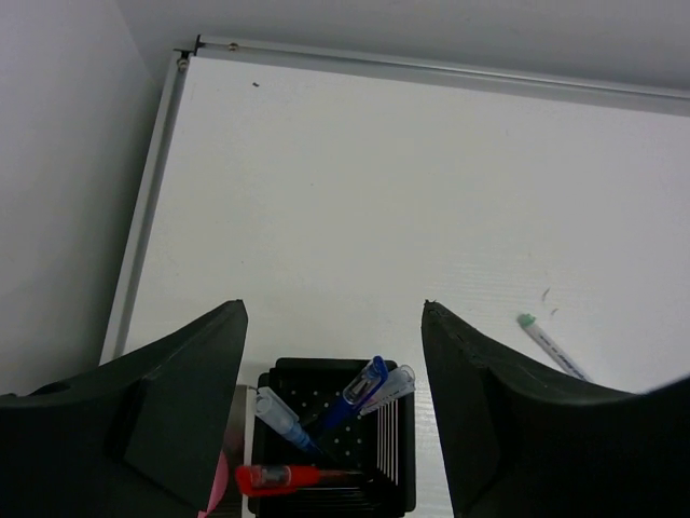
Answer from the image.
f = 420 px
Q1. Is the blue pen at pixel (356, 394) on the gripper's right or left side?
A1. right

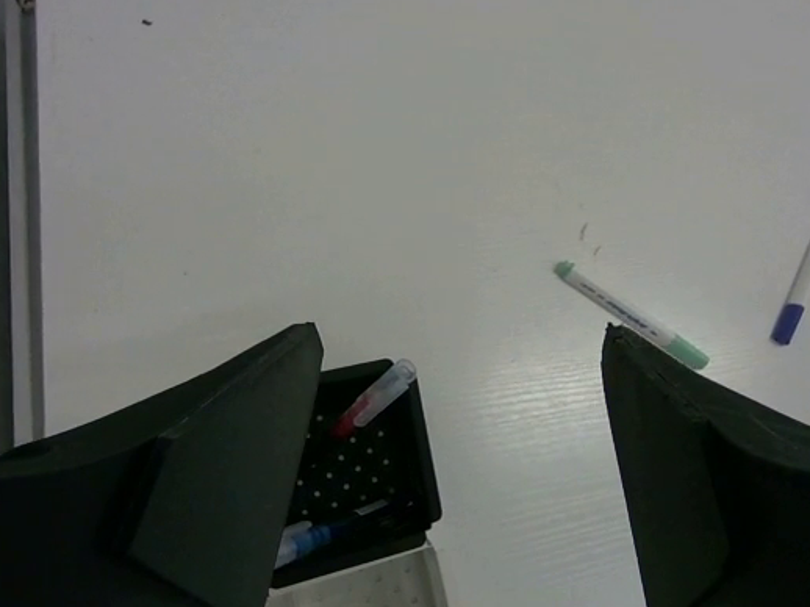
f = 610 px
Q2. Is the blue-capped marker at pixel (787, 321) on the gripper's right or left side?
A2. right

